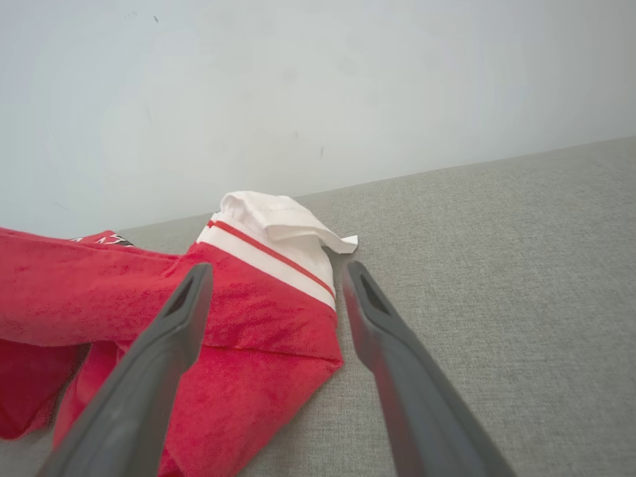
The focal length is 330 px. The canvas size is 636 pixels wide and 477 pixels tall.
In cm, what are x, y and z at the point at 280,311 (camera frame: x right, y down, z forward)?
(-2.0, 3.9, 17.0)

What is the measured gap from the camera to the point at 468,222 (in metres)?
0.272

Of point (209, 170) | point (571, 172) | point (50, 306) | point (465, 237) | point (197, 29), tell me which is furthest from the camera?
point (209, 170)

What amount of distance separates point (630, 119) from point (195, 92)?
0.623 meters

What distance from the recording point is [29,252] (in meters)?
0.136

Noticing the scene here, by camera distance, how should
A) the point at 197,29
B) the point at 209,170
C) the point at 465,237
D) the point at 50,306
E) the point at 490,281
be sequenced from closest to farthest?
the point at 50,306 < the point at 490,281 < the point at 465,237 < the point at 197,29 < the point at 209,170

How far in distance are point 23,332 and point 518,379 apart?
23.6 centimetres

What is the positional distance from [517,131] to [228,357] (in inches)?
20.31

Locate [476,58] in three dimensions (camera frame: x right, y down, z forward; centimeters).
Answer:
(20.7, -23.5, 45.7)

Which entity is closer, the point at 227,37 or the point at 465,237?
the point at 465,237

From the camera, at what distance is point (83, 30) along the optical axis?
0.485 meters

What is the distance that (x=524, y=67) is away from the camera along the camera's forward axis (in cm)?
45.5

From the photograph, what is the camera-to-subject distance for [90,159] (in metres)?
0.597

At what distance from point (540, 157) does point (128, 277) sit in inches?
15.84

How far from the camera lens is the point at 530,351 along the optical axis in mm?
168

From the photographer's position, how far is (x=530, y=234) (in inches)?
9.47

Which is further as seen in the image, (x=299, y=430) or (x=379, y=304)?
(x=299, y=430)

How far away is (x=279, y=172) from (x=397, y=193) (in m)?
0.274

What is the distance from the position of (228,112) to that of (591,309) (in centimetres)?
51.3

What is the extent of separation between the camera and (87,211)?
65.9 centimetres

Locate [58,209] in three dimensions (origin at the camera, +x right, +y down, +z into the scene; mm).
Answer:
(-566, -67, 665)

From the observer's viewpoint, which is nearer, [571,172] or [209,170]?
[571,172]

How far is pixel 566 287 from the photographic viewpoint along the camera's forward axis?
0.195 m
